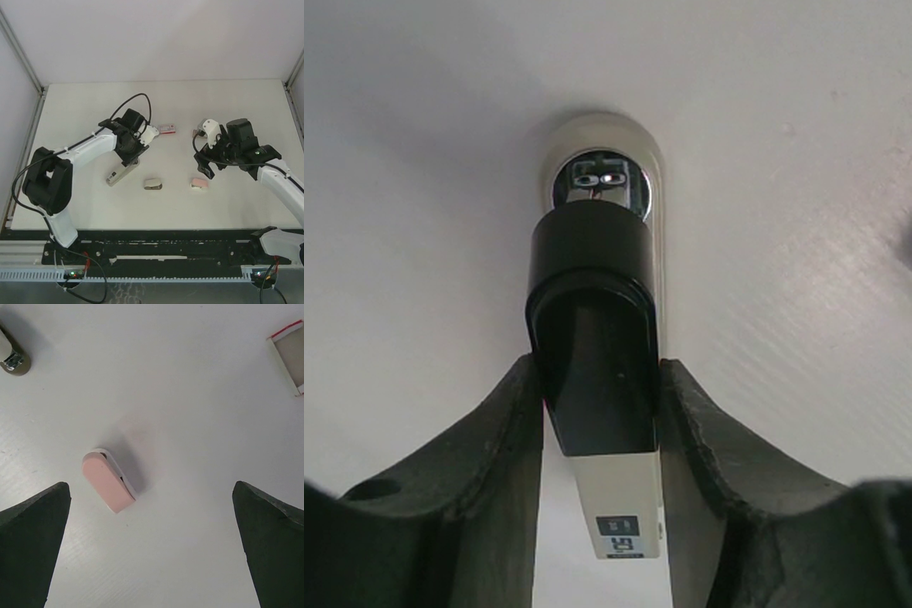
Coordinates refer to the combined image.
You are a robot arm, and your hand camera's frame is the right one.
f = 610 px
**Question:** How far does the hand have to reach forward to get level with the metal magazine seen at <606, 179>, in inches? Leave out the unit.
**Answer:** 1.9

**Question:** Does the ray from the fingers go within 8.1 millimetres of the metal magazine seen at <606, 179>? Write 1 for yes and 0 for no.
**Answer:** 0

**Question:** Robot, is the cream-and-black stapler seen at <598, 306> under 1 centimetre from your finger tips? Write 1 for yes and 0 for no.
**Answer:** 0

